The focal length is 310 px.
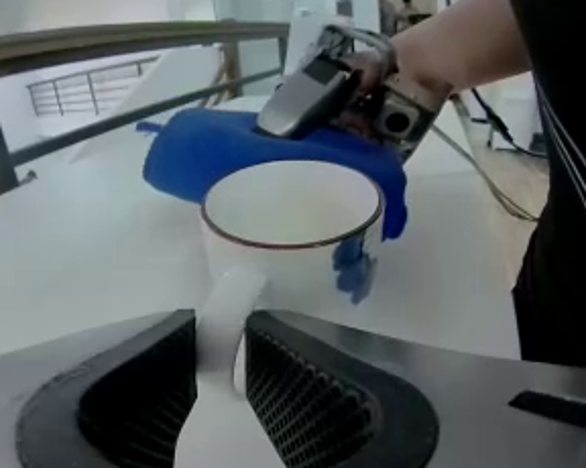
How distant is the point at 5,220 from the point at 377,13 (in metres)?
5.650

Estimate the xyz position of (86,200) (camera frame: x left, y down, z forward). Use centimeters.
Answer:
(27.9, -3.6, 35.8)

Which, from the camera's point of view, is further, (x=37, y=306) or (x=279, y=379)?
(x=37, y=306)

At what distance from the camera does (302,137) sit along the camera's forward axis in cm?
17.9

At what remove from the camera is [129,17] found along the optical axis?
3496 millimetres

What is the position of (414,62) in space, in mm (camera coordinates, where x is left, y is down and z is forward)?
(-112, -143, 242)

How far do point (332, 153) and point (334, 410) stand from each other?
0.442ft

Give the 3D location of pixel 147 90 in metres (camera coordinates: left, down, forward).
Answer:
(1.270, -1.259, 2.311)

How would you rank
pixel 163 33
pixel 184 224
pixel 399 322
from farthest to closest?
pixel 163 33 > pixel 184 224 > pixel 399 322

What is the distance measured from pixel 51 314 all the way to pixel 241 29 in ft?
4.053

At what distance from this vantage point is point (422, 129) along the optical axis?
242mm

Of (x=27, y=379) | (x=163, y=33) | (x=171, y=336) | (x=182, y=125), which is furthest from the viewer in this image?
(x=163, y=33)

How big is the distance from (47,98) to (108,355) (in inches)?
249.80

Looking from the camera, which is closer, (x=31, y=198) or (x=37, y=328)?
(x=37, y=328)

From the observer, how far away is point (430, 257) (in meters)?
0.268

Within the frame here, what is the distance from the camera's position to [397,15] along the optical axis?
425.3 centimetres

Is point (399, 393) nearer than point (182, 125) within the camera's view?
Yes

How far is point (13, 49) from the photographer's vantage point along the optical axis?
1.118ft

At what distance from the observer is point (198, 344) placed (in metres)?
0.105

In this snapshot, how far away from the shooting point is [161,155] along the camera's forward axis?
6.46 inches

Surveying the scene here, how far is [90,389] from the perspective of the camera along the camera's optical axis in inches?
2.37

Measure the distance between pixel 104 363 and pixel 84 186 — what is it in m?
0.437

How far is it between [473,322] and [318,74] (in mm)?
199
